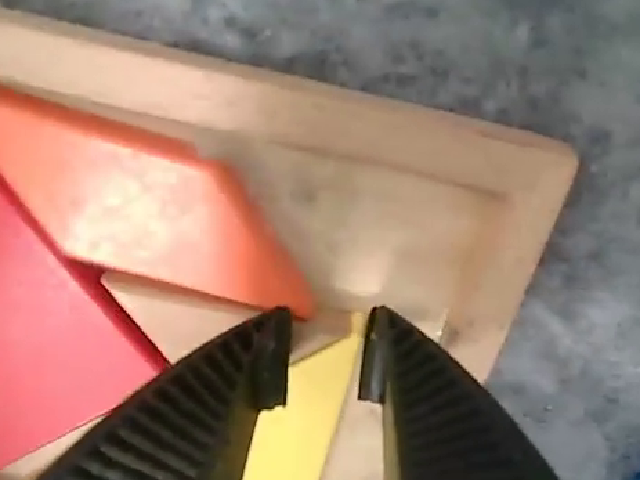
What depth would a depth sensor at the camera report for the surface at <227, 187>?
=> 11.5 centimetres
Given 29 centimetres, is the surface at <629, 471> nearer the camera than that? Answer yes or no.
=> yes
dist the surface at <637, 17> to the surface at <91, 246>?
=> 10.4 centimetres
Depth to the surface at <8, 222>, please.
=> 11.7 centimetres
how far is it the surface at <108, 89> to the surface at <629, 471>
=> 13.7 centimetres
